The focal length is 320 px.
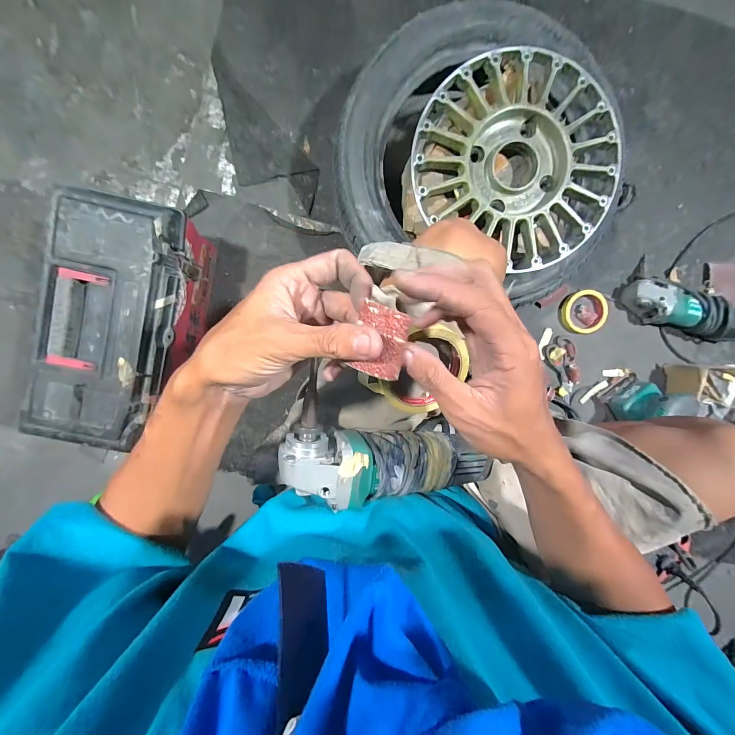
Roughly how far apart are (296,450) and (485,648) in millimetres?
208

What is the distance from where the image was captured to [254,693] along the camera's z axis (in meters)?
0.134

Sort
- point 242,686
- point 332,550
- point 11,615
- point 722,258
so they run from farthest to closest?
point 722,258 → point 332,550 → point 11,615 → point 242,686

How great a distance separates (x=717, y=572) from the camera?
2.643 ft

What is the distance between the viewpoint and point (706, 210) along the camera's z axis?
0.726 metres

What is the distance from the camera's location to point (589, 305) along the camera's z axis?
726 mm

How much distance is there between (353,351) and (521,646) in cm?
23.0

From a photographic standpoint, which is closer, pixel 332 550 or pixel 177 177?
pixel 332 550

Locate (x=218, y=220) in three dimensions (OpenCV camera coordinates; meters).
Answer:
(-0.320, -0.314, 0.688)

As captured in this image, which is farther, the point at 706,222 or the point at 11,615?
the point at 706,222

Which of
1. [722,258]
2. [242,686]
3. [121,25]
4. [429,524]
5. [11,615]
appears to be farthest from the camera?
[722,258]

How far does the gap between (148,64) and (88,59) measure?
120 millimetres

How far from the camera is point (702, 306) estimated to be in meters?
0.669

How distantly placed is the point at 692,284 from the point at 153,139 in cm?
122.2

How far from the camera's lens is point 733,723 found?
198mm

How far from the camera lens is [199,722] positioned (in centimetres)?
12.8

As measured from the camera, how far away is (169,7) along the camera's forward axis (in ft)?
2.100

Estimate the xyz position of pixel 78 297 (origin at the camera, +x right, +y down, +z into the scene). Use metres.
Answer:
(-0.464, -0.113, 0.515)

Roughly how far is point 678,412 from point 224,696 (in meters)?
0.821

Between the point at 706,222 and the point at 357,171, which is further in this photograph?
the point at 706,222

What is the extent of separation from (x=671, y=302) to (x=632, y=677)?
28.71 inches

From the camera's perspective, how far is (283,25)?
0.661 meters

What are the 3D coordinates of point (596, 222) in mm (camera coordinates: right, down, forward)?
(355, -224, 496)
